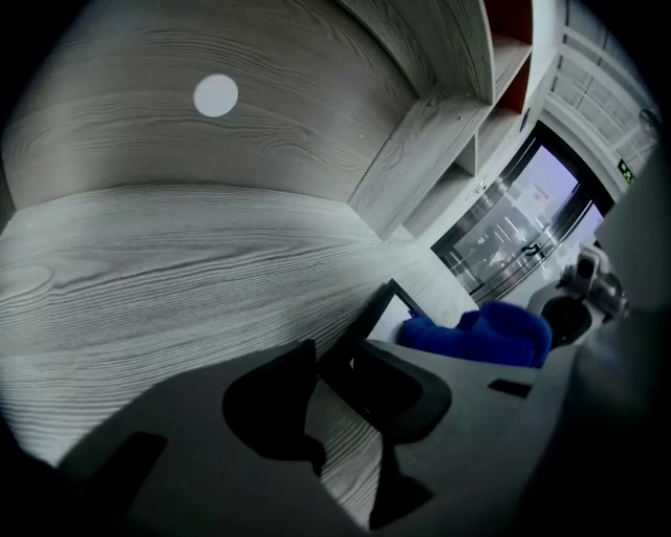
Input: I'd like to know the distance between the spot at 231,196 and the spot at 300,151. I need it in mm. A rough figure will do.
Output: Just about 125 mm.
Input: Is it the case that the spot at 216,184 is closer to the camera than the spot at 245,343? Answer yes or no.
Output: no
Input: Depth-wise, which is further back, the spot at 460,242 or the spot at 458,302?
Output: The spot at 460,242, by depth.
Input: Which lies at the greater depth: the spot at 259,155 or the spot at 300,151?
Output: The spot at 300,151 is the more distant one.
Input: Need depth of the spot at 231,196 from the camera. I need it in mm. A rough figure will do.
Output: Approximately 172 mm.
